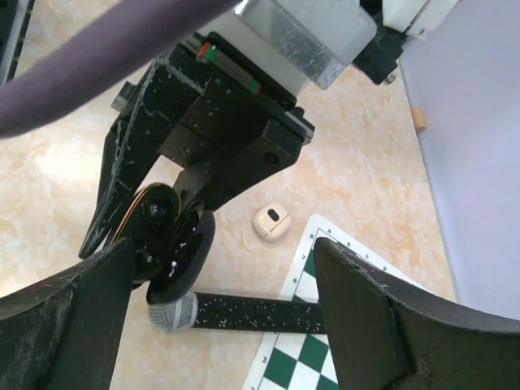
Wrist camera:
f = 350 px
[request] How far does the microphone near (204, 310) sit to either side of the jaws? In centimeters, please. Round it. Leave out the unit. Use signs: + is right.
[reply] -3
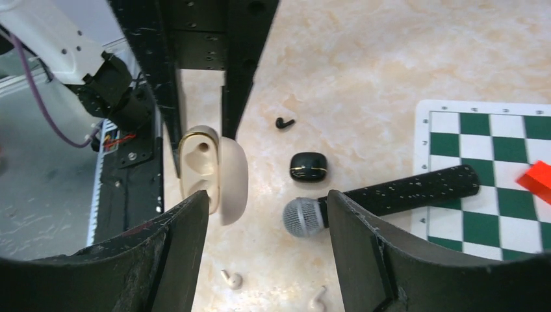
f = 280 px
[request] How far does the black glittery microphone sit to either side of the jaws? In centimeters, please. Round it. Leave out the unit. Use signs: + is right.
[reply] 18
